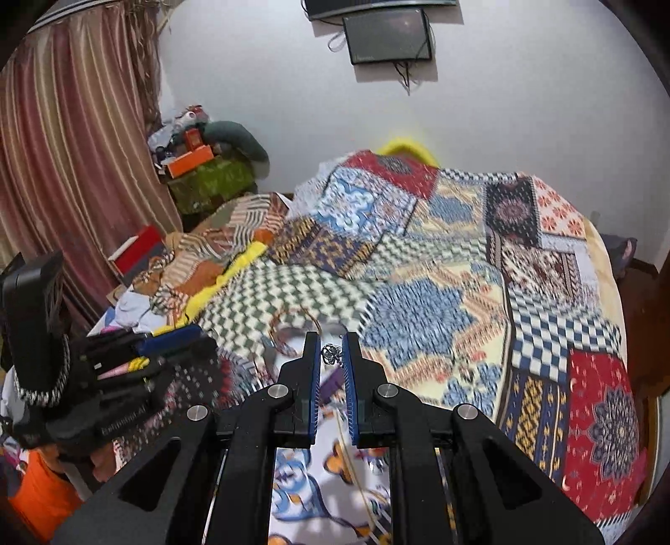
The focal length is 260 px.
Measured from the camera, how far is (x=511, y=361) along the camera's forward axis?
0.194 meters

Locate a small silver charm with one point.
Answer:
[330,354]

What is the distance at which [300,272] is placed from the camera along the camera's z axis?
40.7 centimetres

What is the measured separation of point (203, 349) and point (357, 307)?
201 mm

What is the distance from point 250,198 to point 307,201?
57.1cm

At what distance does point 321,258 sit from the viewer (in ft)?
1.474

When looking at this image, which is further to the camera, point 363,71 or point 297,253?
point 363,71

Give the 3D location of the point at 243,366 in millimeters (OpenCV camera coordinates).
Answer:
(-103, 110, 297)

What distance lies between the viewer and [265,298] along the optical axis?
14.36 inches

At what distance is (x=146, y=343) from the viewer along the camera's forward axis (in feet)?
0.517

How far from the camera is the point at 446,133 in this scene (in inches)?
41.35

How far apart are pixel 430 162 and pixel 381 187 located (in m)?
0.827

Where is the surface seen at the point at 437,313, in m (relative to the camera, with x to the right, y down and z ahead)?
(0.128, 0.042, 0.278)

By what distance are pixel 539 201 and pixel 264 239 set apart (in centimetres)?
87.6

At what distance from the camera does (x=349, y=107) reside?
1.163 meters

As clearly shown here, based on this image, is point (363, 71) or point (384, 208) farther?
point (363, 71)

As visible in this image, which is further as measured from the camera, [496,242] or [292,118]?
[292,118]

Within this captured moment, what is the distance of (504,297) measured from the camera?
260 mm
